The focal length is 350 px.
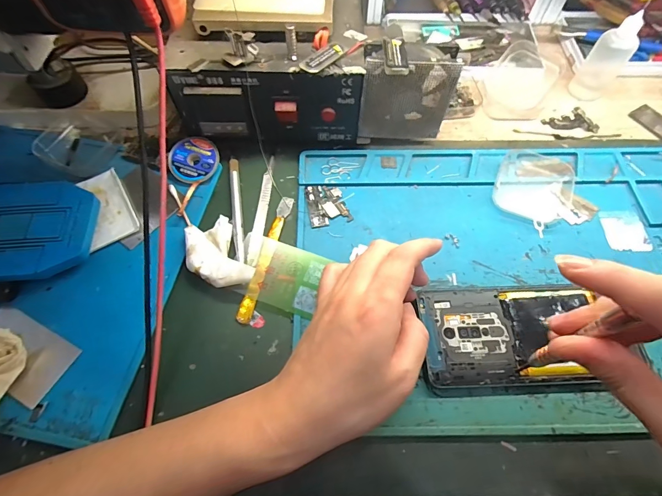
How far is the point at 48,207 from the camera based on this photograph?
285mm

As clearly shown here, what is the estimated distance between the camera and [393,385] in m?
0.200

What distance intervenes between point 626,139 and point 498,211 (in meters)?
0.176

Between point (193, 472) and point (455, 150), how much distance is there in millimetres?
331

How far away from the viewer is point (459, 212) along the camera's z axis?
12.51 inches

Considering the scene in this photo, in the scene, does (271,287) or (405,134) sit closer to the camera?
(271,287)

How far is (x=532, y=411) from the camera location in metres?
0.242

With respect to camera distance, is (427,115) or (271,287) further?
(427,115)

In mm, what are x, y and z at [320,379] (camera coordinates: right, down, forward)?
(-6, 76, 202)

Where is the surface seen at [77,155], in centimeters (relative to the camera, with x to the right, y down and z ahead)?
(-23.9, -8.7, 33.2)

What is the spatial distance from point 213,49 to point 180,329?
0.223 m

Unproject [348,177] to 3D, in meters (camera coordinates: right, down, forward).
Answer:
(0.017, -0.067, 0.332)

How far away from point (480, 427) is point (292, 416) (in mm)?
131

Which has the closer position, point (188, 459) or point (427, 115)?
point (188, 459)

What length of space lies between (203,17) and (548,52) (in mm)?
406

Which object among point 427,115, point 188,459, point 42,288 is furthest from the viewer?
point 427,115

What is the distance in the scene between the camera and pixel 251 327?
0.888 ft

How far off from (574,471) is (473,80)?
0.365 meters

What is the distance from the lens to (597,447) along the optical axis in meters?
0.232

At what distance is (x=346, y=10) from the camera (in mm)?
317

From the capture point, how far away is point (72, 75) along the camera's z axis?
34.4cm

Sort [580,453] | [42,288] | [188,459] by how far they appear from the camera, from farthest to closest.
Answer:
1. [42,288]
2. [580,453]
3. [188,459]

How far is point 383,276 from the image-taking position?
0.709 ft
